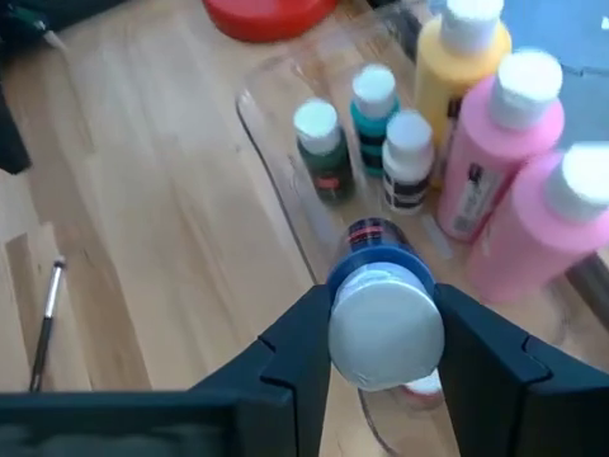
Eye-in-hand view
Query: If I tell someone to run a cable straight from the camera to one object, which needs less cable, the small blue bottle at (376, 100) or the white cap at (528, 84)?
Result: the white cap
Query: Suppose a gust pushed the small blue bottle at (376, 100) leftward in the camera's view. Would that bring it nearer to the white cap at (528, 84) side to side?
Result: no
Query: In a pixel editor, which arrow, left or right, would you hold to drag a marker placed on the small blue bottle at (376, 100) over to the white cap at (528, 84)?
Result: right
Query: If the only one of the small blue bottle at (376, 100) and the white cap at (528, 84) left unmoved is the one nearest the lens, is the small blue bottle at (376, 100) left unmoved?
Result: no
